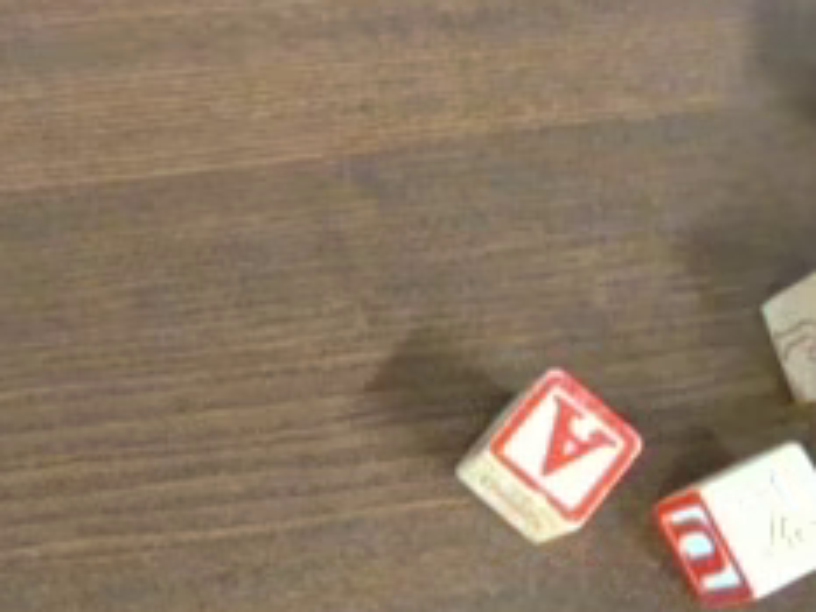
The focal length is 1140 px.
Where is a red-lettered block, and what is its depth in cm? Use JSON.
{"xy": [551, 459], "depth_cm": 28.0}
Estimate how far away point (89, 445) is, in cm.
30.2
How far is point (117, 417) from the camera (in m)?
0.304
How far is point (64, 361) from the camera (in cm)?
30.6
